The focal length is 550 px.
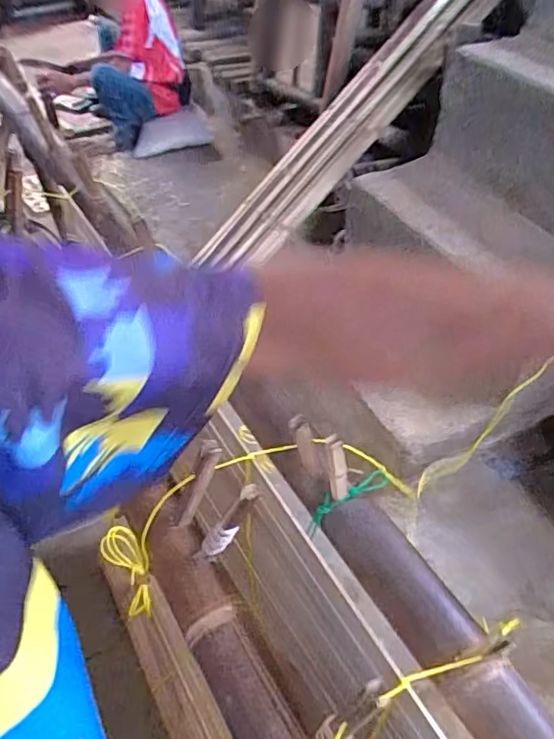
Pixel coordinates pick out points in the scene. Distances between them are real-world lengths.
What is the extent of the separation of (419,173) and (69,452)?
1532 mm

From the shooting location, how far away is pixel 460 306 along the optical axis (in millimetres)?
1754

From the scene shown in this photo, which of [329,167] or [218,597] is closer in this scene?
[218,597]

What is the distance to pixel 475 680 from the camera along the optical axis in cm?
37.8

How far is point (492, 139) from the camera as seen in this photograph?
4.566 feet

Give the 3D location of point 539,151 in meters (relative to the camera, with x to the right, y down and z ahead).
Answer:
(0.642, -0.533, 1.348)

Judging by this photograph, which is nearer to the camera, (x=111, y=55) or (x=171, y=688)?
(x=171, y=688)

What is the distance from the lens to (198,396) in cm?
25.6

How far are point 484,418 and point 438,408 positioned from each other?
0.11m

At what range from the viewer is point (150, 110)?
2.36 m

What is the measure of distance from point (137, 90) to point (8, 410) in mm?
2391

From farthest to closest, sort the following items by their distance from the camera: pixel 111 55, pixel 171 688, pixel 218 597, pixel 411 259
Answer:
pixel 111 55
pixel 411 259
pixel 171 688
pixel 218 597

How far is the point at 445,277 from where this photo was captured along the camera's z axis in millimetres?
1699

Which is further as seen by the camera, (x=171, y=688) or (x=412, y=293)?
(x=412, y=293)

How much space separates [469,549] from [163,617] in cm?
72.7

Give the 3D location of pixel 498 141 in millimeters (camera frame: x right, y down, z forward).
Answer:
(558, -574, 1388)

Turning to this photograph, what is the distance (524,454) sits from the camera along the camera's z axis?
1.49 m

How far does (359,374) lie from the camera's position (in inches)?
55.86

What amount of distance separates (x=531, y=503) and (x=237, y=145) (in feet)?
6.66

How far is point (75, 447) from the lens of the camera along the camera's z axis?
0.722 feet

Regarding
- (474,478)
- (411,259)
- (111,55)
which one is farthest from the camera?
(111,55)

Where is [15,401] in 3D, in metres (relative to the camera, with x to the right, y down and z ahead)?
(-0.088, 0.011, 0.186)

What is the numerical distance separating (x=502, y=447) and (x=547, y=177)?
70.8 centimetres
